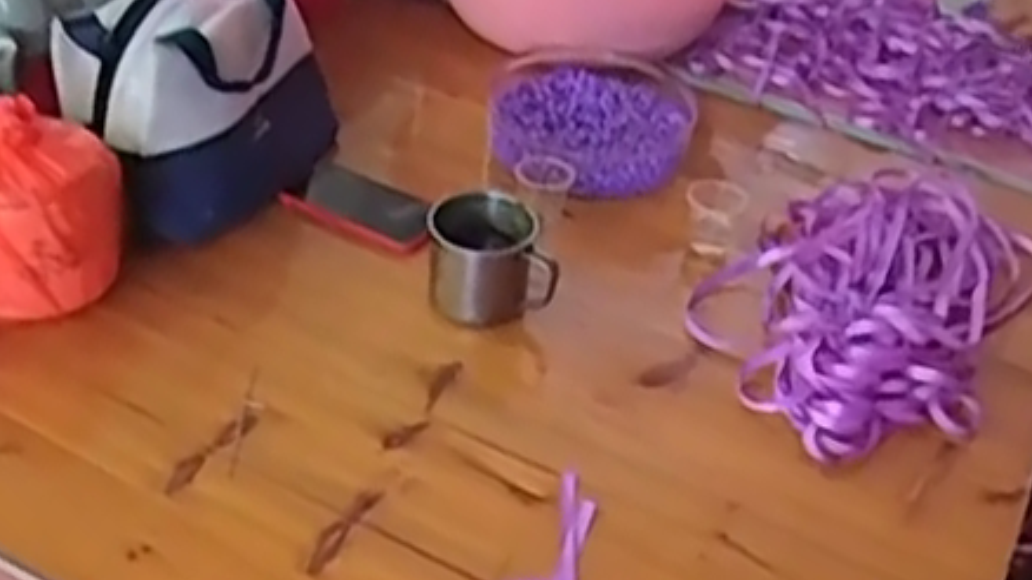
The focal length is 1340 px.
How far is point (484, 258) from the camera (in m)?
1.049
